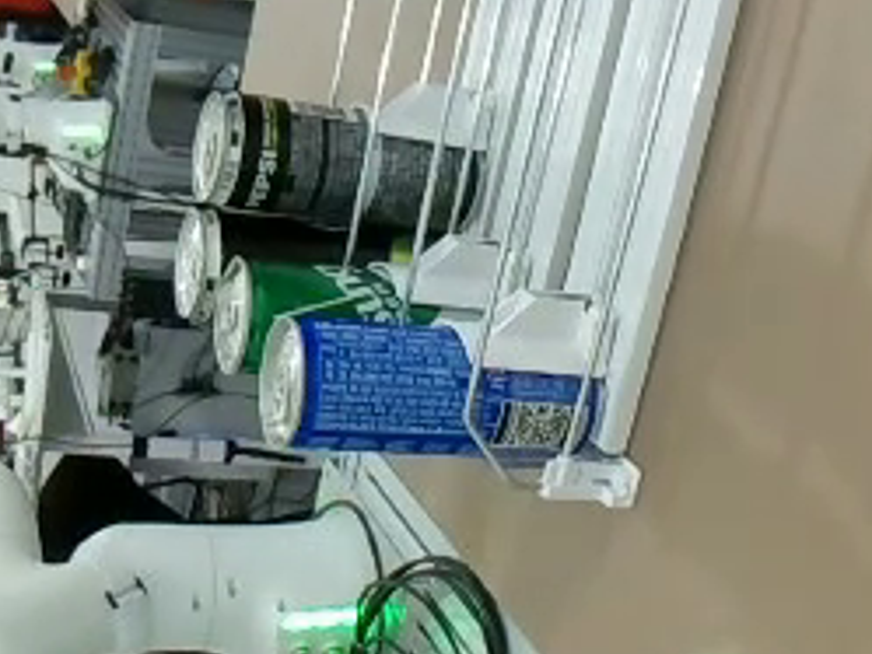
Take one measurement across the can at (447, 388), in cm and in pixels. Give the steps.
Actual size ≈ 13.8 cm
Edge pixels: (260, 379), (599, 397)
Apparent size = √((599 − 260)² + (397 − 379)²) = 339 px
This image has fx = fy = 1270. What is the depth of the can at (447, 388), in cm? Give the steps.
Distance from the camera = focal length × actual size / apparent size = 1270 × 13.8 / 339 = 51.7 cm
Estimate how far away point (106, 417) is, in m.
3.565
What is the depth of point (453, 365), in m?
0.497
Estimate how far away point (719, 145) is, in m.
0.477
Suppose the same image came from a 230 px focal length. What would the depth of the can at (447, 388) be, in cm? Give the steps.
Distance from the camera = focal length × actual size / apparent size = 230 × 13.8 / 339 = 9.4 cm
